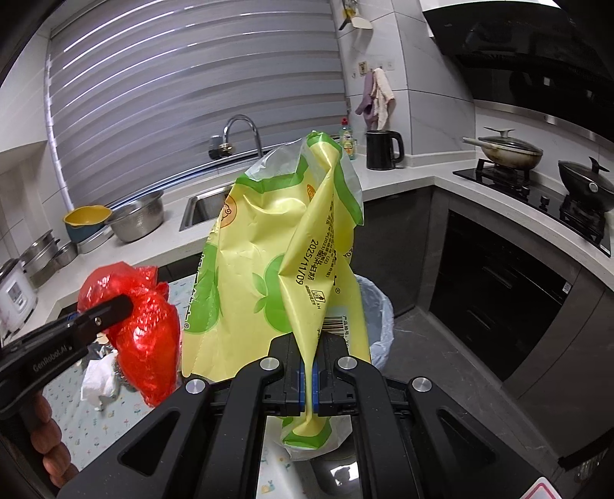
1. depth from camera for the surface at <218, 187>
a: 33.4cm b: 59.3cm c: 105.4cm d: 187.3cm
c
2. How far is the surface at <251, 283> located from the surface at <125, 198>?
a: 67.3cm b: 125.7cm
b
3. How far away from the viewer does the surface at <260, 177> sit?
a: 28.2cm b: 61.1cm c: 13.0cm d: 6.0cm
c
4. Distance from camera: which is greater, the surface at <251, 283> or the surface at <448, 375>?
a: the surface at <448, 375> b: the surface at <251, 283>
a
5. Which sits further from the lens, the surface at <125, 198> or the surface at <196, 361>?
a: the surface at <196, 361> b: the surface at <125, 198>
b
